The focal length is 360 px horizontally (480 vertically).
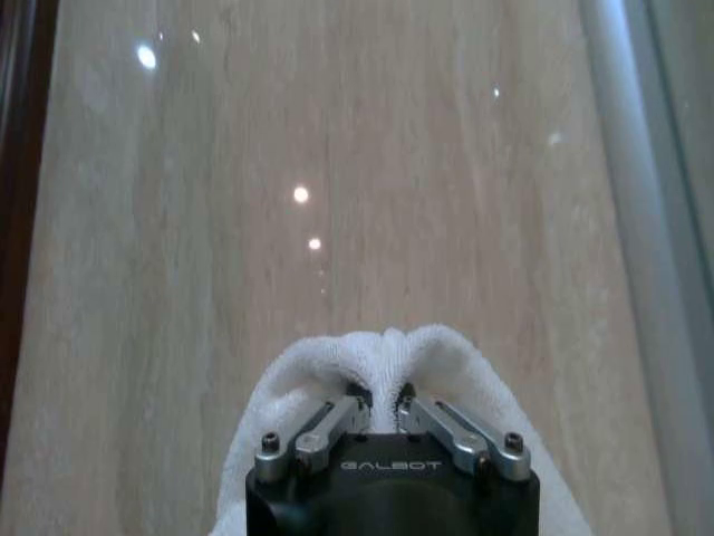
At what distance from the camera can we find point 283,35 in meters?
0.306

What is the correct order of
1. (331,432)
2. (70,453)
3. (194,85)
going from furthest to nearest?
(194,85) > (70,453) > (331,432)

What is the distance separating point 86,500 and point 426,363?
0.232 metres

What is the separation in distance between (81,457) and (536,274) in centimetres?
33.1

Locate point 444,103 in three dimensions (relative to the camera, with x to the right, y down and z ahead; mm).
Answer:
(69, -103, 295)

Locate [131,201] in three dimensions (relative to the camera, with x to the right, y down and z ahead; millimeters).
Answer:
(-173, -40, 275)

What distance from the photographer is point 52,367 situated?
252 millimetres

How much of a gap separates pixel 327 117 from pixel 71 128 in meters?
0.199

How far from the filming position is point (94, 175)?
0.278 m

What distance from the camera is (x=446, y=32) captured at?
0.307m

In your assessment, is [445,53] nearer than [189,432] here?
No

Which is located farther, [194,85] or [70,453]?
[194,85]

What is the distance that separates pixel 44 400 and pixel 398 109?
0.300 metres

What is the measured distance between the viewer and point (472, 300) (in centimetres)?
26.7

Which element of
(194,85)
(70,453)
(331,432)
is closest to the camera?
(331,432)

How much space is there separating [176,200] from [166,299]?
5.7 centimetres

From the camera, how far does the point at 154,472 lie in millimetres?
242

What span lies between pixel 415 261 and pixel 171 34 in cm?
24.6

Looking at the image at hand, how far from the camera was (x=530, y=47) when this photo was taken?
0.305 meters

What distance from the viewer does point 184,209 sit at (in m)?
0.275

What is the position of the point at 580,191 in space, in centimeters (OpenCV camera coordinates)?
(17.3, -4.8, 28.4)

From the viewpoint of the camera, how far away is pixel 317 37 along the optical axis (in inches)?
12.04
